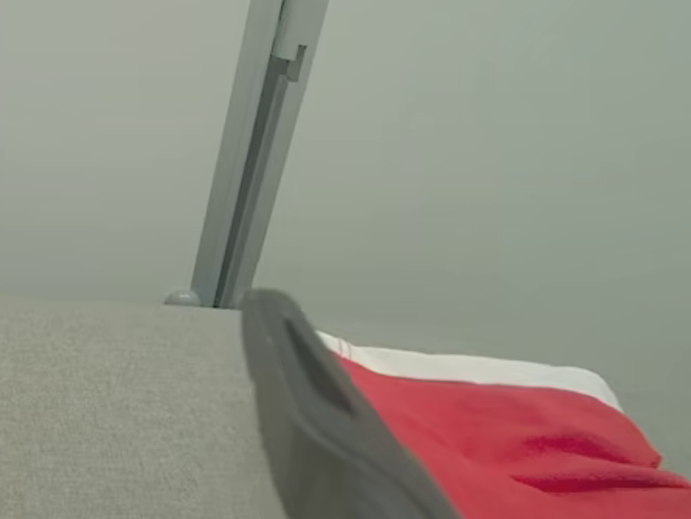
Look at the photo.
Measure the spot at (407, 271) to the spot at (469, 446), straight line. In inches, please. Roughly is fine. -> 22 inches
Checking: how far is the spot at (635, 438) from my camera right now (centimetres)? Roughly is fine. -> 37 centimetres
